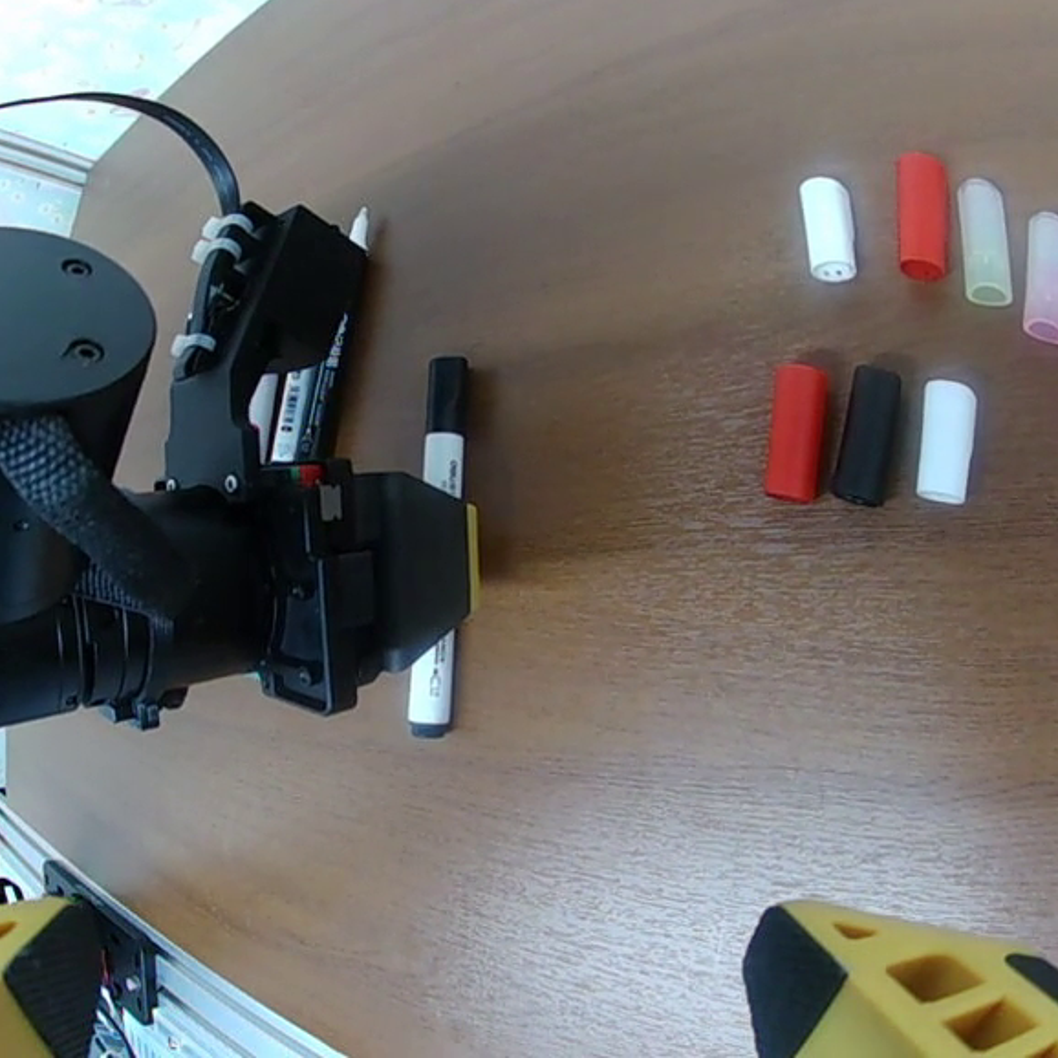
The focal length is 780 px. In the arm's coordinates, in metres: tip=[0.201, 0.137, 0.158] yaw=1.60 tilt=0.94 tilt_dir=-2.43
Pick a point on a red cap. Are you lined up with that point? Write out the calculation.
Red cap: at (921, 171)
Going straight down, the gripper lands at: (789, 800)
Gap right in the image ≈ 0.076 m
Gap up in the image ≈ 0.174 m
Image right, in the arm's axes = (cos(yaw), sin(yaw)) = (cos(1.60), sin(1.60)) = (-0.029, 1.000)
Image up, in the arm's axes = (-sin(yaw), cos(yaw)) = (-1.000, -0.029)
Move = gap right * image right + gap up * image up = 0.076 * (-0.029, 1.000) + 0.174 * (-1.000, -0.029) = (-0.176, 0.071) m
Target = tip + move = (0.201, 0.137) + (-0.176, 0.071) = (0.025, 0.208) m
Length of the move = sqrt((-0.176)^2 + 0.071^2) = 0.190 m
Lined up (within 0.02 m)? 0.190 >= 0.02, so no
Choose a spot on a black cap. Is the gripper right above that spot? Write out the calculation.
Black cap: at (864, 456)
Going straight down, the gripper lands at: (789, 800)
Gap right in the image ≈ 0.034 m
Gap up in the image ≈ 0.092 m
Image right, in the arm's axes = (cos(yaw), sin(yaw)) = (cos(1.60), sin(1.60)) = (-0.029, 1.000)
Image up, in the arm's axes = (-sin(yaw), cos(yaw)) = (-1.000, -0.029)
Move = gap right * image right + gap up * image up = 0.034 * (-0.029, 1.000) + 0.092 * (-1.000, -0.029) = (-0.093, 0.031) m
Target = tip + move = (0.201, 0.137) + (-0.093, 0.031) = (0.108, 0.168) m
Length of the move = sqrt((-0.093)^2 + 0.031^2) = 0.098 m
Lined up (within 0.02 m)? 0.098 >= 0.02, so no
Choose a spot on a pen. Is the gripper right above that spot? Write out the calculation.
Pen: at (427, 712)
Going straight down, the gripper lands at: (789, 800)
Gap right in the image ≈ -0.130 m
Gap up in the image ≈ 0.031 m
Image right, in the arm's axes = (cos(yaw), sin(yaw)) = (cos(1.60), sin(1.60)) = (-0.029, 1.000)
Image up, in the arm's axes = (-sin(yaw), cos(yaw)) = (-1.000, -0.029)
Move = gap right * image right + gap up * image up = -0.130 * (-0.029, 1.000) + 0.031 * (-1.000, -0.029) = (-0.027, -0.131) m
Target = tip + move = (0.201, 0.137) + (-0.027, -0.131) = (0.174, 0.006) m
Length of the move = sqrt((-0.027)^2 + (-0.131)^2) = 0.134 m
Lined up (within 0.02 m)? 0.134 >= 0.02, so no
